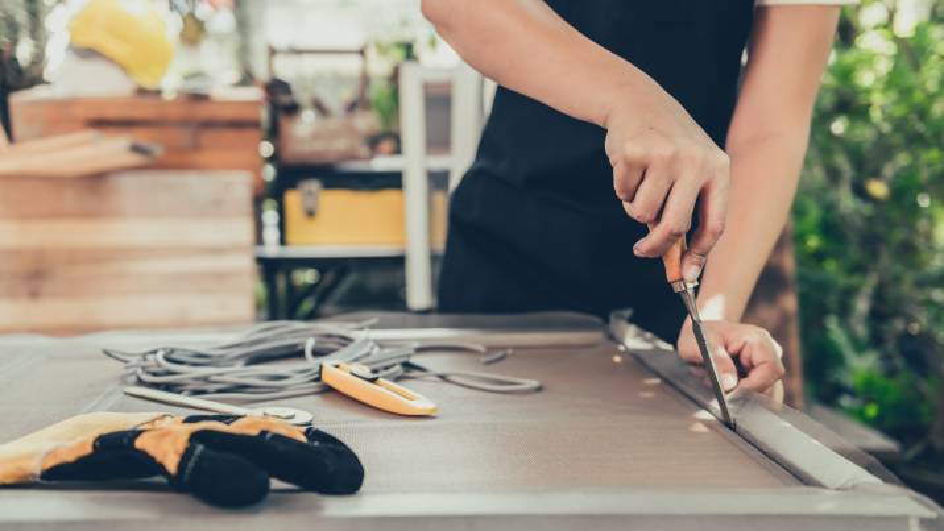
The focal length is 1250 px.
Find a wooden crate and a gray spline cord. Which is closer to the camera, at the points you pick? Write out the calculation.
Wooden crate: at (154, 123), depth ≈ 234.8 cm
Gray spline cord: at (297, 361), depth ≈ 124.8 cm
Depths: 124.8 < 234.8
Closer to the camera: gray spline cord
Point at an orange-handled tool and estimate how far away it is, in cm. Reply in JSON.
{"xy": [696, 320], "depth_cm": 111.5}
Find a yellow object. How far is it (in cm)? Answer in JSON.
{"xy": [357, 218], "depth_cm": 272.0}
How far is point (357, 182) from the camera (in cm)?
274.7
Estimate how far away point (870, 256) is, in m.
2.40
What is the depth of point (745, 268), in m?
1.36
